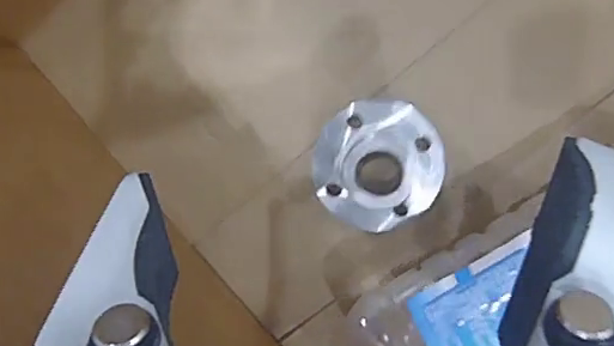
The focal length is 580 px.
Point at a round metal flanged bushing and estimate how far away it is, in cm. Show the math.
Position in the image: (381, 163)
Endpoints: (312, 165), (444, 165)
Span in pixels = 444 - 312 = 132 px
Real span ≈ 5.4 cm
Depth = focal length * real span / span in pixels = 580 * 5.4 / 132 = 23.7 cm
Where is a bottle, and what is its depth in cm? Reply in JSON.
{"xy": [429, 326], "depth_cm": 19.6}
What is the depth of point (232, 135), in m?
0.244
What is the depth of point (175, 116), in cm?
24.4
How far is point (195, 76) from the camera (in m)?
0.241
